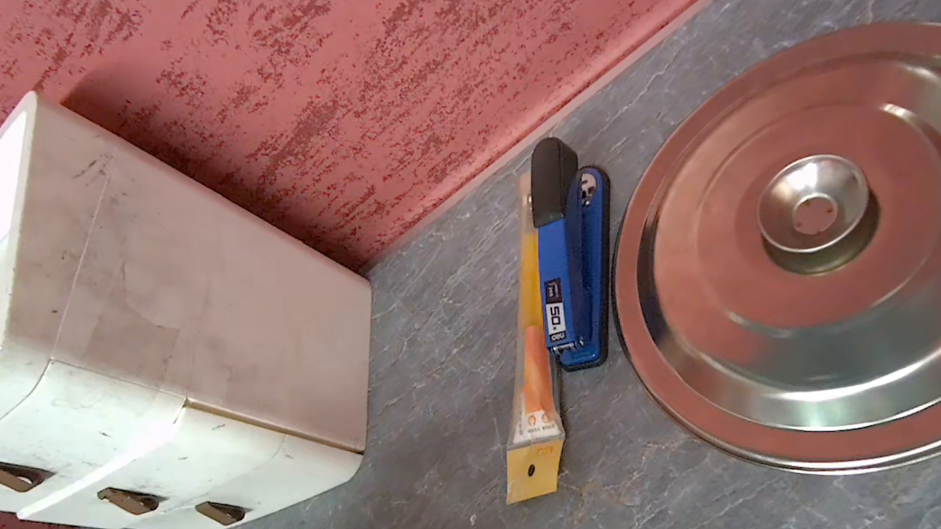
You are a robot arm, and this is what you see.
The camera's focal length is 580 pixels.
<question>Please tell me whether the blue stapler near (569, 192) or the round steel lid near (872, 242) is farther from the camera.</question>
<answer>The blue stapler</answer>
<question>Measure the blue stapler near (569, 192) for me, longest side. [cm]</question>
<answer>About 14.8 centimetres</answer>
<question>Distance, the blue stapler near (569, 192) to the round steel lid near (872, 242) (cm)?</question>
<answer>About 19.0 centimetres</answer>
